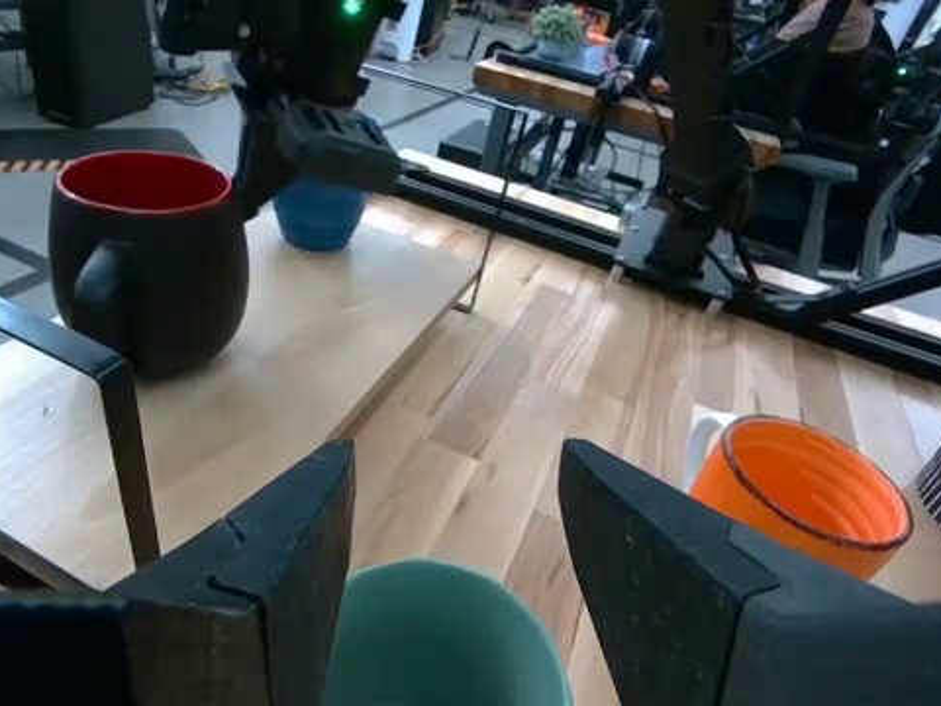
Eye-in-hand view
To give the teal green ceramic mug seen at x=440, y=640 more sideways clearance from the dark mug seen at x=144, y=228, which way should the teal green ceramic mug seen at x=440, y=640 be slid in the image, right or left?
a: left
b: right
b
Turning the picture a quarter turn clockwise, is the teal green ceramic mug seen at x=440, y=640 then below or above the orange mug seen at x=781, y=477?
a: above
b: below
a
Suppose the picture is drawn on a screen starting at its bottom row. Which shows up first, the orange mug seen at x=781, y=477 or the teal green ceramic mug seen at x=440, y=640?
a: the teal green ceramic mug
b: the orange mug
a
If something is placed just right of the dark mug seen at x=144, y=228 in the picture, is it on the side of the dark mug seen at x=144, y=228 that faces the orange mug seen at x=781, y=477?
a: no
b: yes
b
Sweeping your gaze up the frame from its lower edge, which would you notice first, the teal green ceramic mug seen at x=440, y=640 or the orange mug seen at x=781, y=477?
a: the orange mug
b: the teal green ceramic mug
b
